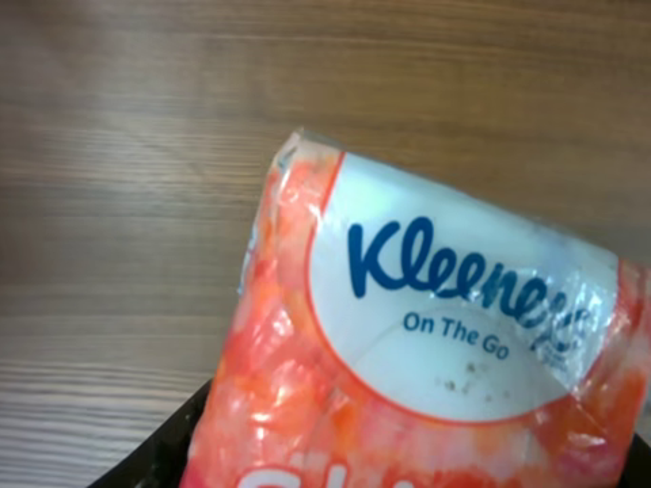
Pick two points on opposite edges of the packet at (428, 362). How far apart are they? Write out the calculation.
Physical size ≈ 5.9 cm
Edges: (238, 308), (633, 421)
Apparent size = √((633 − 238)² + (421 − 308)²) = 411 px
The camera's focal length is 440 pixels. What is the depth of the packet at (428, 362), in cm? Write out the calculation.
Distance from the camera = focal length × physical size ÷ apparent size = 440 × 5.9 ÷ 411 = 6.3 cm
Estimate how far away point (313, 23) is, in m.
0.289
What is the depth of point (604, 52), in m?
0.303
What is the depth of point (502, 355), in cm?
6.1
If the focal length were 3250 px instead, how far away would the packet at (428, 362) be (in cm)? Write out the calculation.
Distance from the camera = focal length × physical size ÷ apparent size = 3250 × 5.9 ÷ 411 = 46.7 cm
